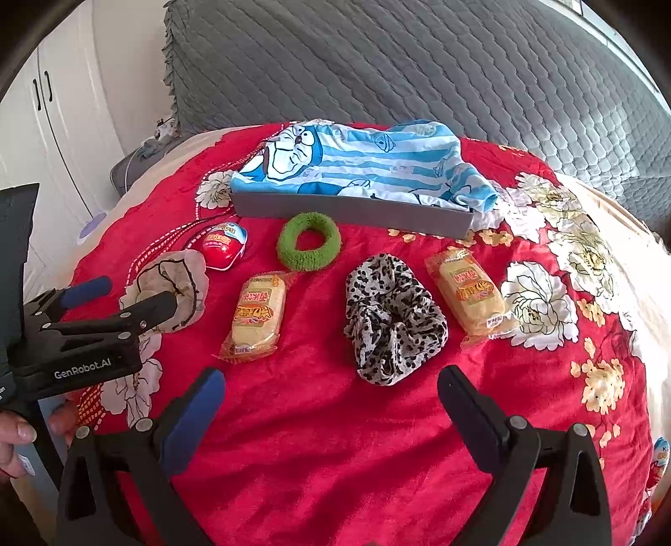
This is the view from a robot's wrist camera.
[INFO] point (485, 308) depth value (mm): 174
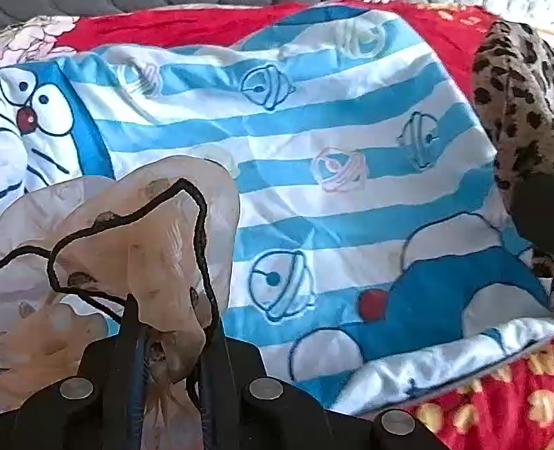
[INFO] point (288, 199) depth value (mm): 242
